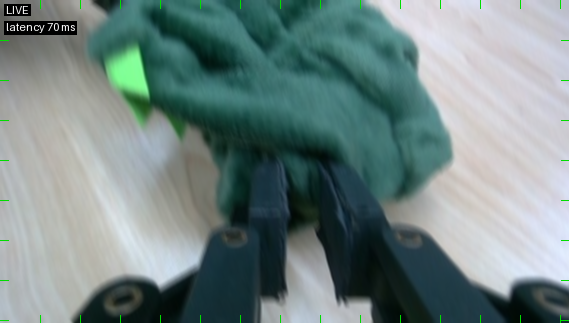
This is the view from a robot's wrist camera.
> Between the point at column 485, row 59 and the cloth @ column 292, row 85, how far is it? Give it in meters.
Around 0.231 meters
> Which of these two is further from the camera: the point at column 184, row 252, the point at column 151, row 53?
The point at column 184, row 252
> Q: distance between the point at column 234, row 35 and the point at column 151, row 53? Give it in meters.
Around 0.026 meters
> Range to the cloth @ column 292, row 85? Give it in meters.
Around 0.102 meters
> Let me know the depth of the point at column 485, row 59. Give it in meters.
Around 0.260 meters
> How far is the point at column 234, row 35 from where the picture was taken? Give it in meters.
Around 0.100 meters
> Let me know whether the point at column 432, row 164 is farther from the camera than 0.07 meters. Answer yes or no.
Yes
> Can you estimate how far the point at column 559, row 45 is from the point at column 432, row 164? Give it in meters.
Around 0.277 meters
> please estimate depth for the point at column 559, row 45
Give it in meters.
Around 0.295 meters
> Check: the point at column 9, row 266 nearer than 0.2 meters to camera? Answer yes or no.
Yes
